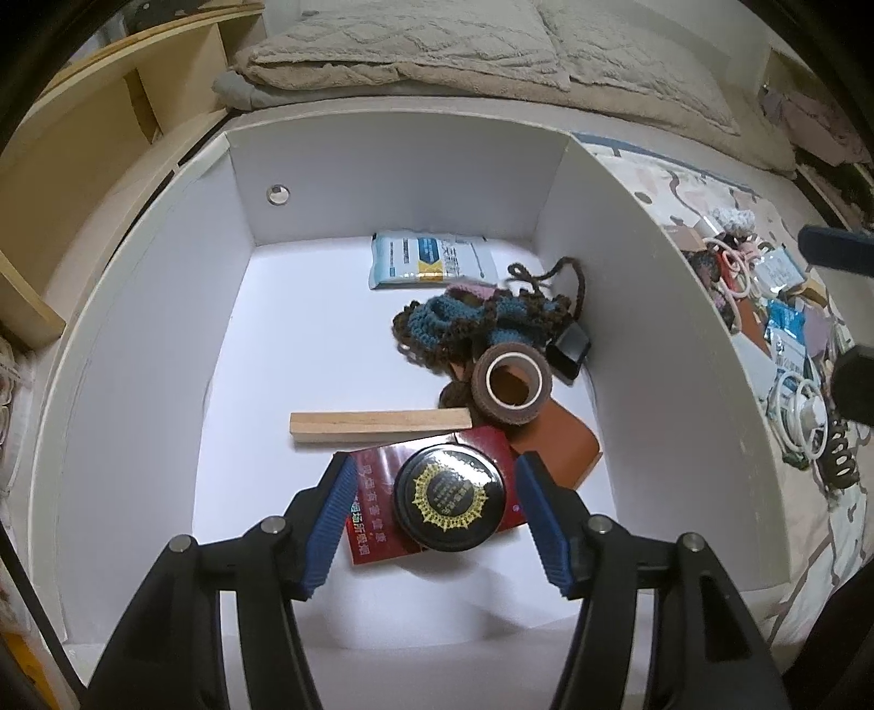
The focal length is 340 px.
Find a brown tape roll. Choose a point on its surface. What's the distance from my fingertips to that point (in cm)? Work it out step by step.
Where the fingertips would meet: at (435, 456), depth: about 13.1 cm
Brown tape roll: at (511, 380), depth: about 17.0 cm
Ahead = object depth - fingertip depth = 17.0 - 13.1 = 3.9 cm
Right of the fingertips: about 3.9 cm
Down from the fingertips: about -2.9 cm
Total distance = sqrt(ahead^2 + right^2 + down^2) = sqrt(3.9^2 + 3.9^2 + (-2.9)^2) = 6.2 cm
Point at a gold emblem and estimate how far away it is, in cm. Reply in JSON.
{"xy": [435, 516], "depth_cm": 12.2}
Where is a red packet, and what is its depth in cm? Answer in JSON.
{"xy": [377, 538], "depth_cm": 13.0}
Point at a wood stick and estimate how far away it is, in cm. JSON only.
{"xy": [311, 427], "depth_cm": 16.0}
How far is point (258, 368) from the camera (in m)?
0.188
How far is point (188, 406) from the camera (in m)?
0.150
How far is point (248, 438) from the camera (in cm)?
16.7
